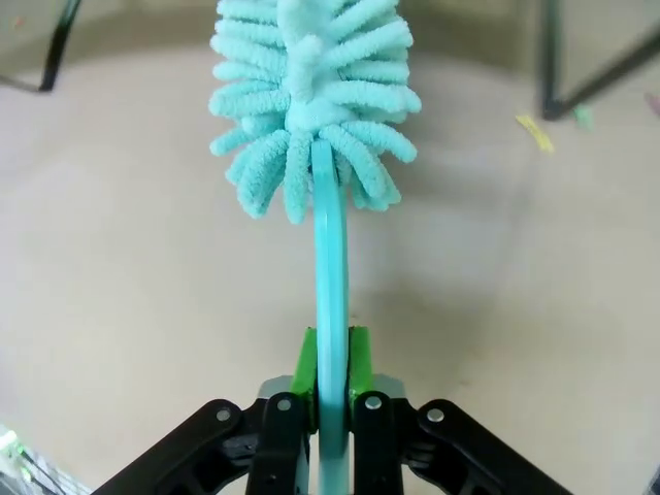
- distance from the duster seen at (309,94) to the spot at (633,299) (cm): 23
- distance from the spot at (623,179) to the spot at (223,351) (cm): 28
- distance from the spot at (422,173) to the spot at (373,39) (cm): 10
- distance from the spot at (53,52) to the spot at (322,179) (cm): 34
- the duster seen at (309,94) distance from viewpoint (cm): 11
- the spot at (223,351) distance from viewpoint (cm): 24
